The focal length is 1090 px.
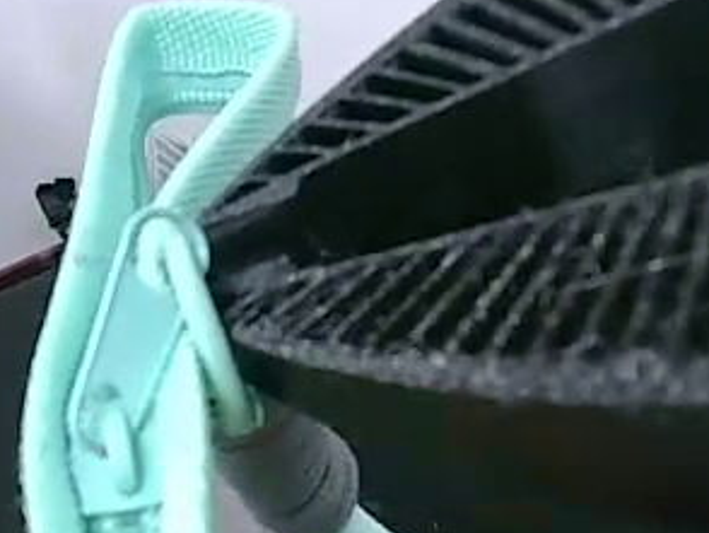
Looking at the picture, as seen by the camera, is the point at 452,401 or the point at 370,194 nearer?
the point at 452,401

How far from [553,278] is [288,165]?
4.1cm

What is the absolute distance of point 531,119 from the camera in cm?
11.1

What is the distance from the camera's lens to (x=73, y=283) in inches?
4.09

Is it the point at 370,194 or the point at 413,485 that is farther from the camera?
the point at 413,485

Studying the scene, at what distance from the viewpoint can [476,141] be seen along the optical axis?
113mm

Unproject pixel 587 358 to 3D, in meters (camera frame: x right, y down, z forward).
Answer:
(0.017, 0.007, 0.083)

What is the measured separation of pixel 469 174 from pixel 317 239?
17mm

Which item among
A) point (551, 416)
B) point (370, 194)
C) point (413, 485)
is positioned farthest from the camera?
point (413, 485)

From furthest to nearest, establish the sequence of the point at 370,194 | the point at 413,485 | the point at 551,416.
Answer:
the point at 413,485, the point at 370,194, the point at 551,416

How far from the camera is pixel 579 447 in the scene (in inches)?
3.23

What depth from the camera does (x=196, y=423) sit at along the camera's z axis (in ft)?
0.324

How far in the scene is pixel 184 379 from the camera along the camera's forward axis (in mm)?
102

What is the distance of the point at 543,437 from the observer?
83 millimetres

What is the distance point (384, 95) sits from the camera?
11.9 centimetres

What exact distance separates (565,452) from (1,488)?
0.330m

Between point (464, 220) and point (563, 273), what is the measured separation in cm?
2.8

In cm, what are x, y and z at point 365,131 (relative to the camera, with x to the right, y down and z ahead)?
(0.1, -1.4, 11.5)

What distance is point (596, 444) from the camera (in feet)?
0.266

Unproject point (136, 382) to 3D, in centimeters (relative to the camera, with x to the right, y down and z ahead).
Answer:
(-2.0, 1.1, 10.1)

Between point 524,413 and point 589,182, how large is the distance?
3.7cm

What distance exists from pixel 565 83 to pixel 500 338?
3.2 centimetres
